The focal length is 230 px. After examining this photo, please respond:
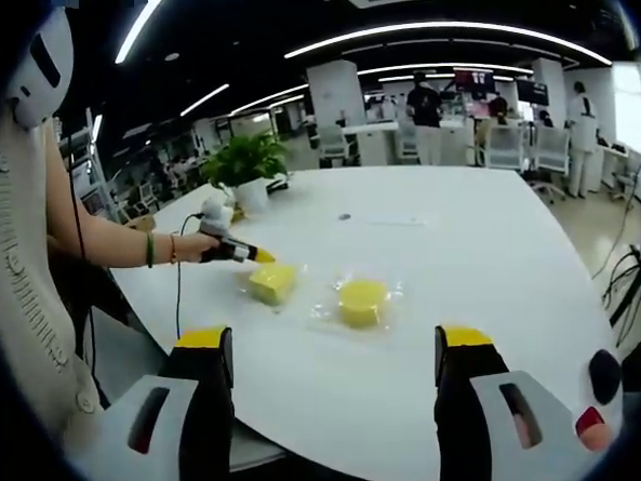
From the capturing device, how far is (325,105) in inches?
188.19

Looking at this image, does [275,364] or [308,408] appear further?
[275,364]

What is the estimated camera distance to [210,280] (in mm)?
558

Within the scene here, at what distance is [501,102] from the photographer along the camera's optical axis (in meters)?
1.48

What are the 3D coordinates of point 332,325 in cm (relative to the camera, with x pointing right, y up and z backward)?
(1.9, -14.4, -36.7)

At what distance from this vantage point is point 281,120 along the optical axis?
4890 millimetres

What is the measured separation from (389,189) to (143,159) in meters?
5.65

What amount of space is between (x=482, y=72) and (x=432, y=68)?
299.6cm

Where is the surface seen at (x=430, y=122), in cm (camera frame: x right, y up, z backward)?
(133.0, 142.7, -227.8)

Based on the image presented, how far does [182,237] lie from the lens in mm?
415

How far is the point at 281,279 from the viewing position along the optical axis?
44.1 cm

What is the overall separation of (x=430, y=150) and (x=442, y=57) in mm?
3961

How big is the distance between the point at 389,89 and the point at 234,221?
18.562ft

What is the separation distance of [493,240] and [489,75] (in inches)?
127.47

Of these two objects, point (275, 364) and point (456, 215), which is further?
point (456, 215)

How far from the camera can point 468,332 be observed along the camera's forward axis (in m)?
0.09

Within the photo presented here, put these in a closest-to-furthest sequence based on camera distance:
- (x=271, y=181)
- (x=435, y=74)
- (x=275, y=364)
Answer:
(x=275, y=364) → (x=271, y=181) → (x=435, y=74)

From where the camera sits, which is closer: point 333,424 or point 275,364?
point 333,424

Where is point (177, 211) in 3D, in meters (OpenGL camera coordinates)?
(-0.970, 0.185, -1.326)

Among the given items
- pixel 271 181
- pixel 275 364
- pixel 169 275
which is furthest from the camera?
pixel 271 181

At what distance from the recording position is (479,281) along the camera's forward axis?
0.35 metres

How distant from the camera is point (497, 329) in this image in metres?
0.26

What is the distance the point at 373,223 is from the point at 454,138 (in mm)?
2718
